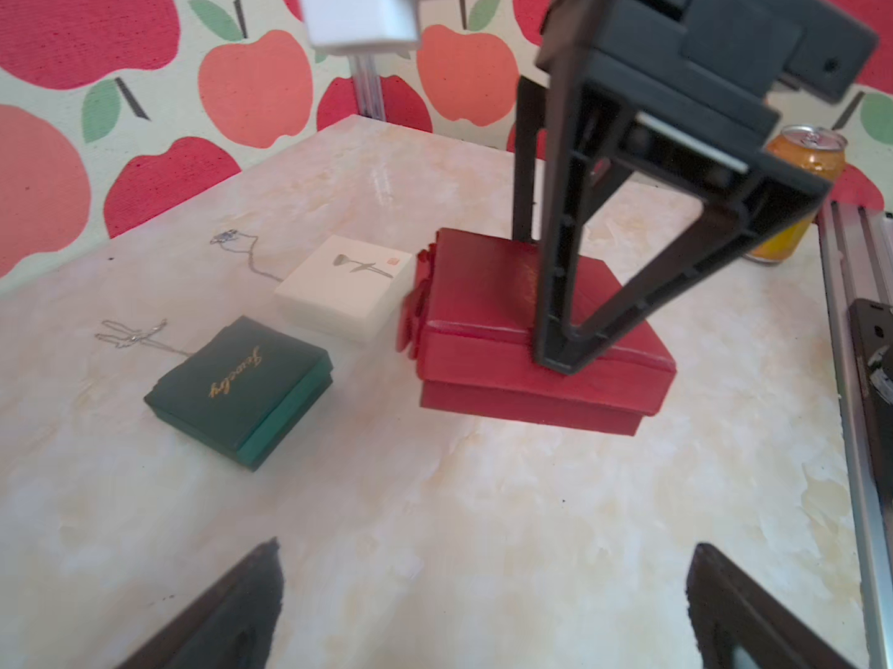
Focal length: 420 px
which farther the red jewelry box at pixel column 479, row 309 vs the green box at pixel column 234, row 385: The green box.
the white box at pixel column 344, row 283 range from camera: 35.8 cm.
